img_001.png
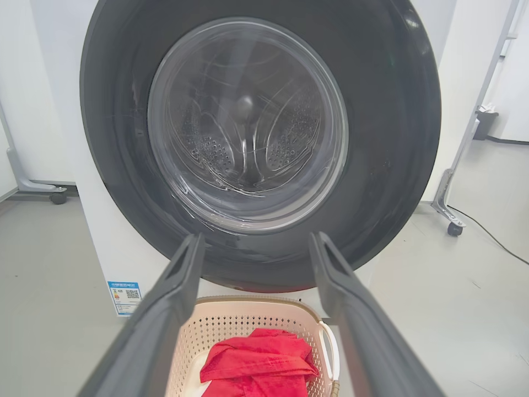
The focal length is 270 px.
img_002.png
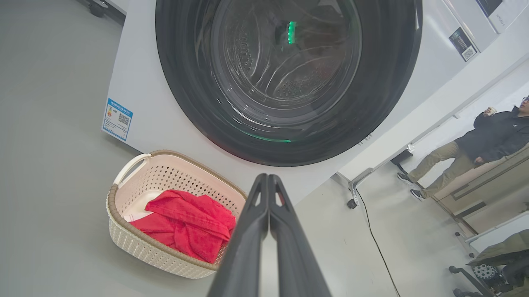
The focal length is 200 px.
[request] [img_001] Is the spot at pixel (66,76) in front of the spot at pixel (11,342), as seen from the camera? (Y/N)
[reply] Y
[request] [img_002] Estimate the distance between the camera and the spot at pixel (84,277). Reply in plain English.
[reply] About 0.334 meters.
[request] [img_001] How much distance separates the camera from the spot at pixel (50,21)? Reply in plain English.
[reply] Around 0.302 meters.
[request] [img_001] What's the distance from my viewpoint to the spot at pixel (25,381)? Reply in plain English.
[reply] Looks like 0.432 meters.
